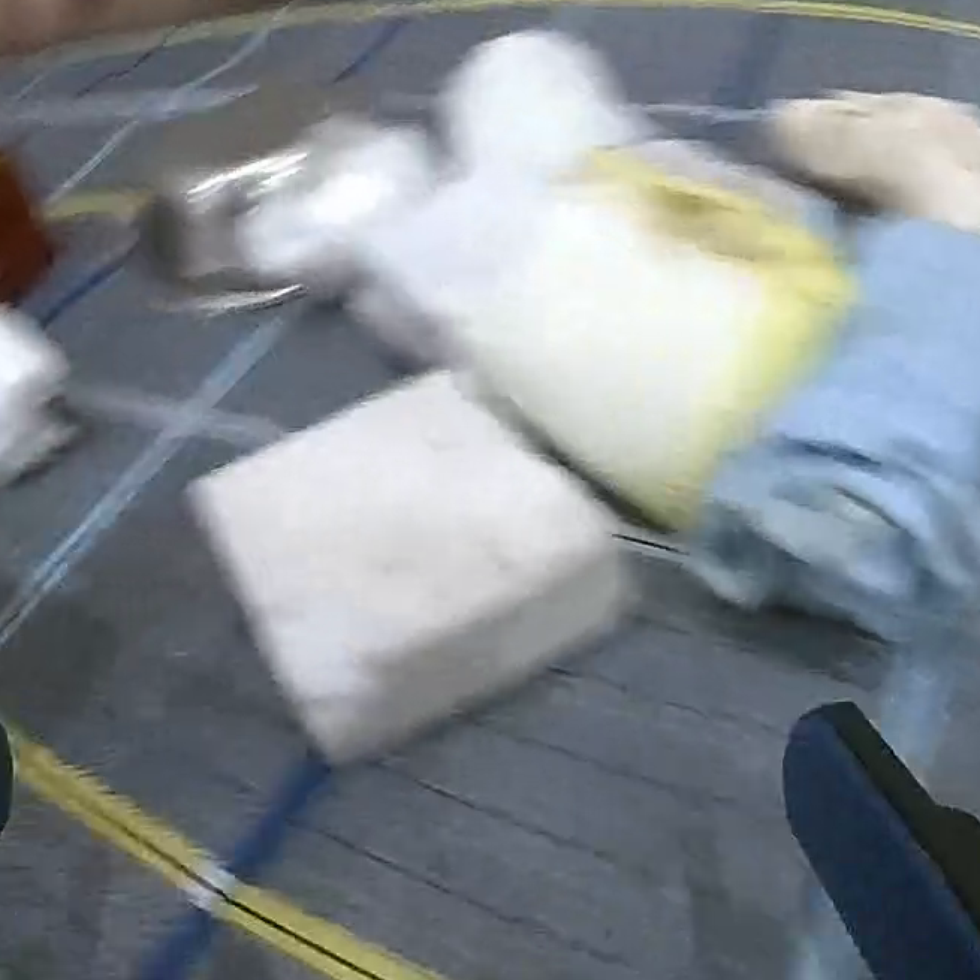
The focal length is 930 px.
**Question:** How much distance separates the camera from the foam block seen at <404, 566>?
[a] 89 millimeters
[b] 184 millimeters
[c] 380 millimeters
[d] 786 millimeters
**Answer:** b

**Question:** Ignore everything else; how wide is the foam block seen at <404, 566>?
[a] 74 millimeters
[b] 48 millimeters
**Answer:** a

